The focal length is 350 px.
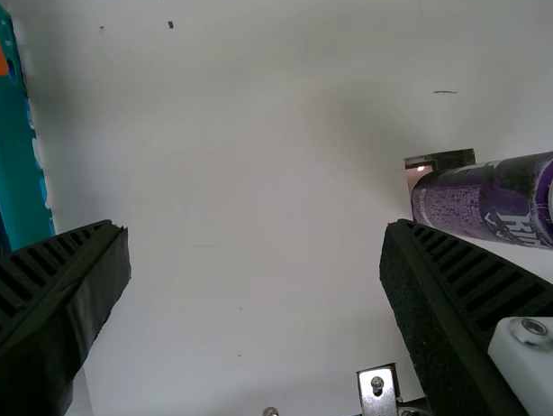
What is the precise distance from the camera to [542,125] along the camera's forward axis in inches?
13.23

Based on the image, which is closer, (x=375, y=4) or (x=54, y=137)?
(x=54, y=137)

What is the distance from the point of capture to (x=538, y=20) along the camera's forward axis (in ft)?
1.094

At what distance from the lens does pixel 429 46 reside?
12.76 inches

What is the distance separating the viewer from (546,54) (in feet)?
1.099

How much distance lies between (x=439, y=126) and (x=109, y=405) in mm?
388

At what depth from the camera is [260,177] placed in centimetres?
31.3

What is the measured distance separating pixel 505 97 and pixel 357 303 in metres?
0.244

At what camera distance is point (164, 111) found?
11.98 inches

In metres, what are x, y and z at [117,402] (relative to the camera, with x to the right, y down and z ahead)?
(-0.137, 0.167, 0.306)

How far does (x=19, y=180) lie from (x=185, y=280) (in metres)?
0.145

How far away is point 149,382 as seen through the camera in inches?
12.14

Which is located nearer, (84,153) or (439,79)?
(84,153)

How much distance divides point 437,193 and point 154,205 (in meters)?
0.236

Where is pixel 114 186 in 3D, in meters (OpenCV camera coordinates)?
(-0.139, -0.019, 0.302)

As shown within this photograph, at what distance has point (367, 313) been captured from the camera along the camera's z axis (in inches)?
12.78

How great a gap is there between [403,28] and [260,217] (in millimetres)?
221

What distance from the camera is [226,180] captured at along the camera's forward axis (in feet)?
1.018

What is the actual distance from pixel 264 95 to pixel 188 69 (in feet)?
0.229

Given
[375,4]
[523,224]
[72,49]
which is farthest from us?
[375,4]

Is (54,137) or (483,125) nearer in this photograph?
(54,137)

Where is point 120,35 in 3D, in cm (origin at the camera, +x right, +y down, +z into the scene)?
(-13.5, -14.9, 29.9)

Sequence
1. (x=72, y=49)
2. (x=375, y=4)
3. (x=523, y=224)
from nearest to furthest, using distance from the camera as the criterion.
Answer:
(x=523, y=224), (x=72, y=49), (x=375, y=4)
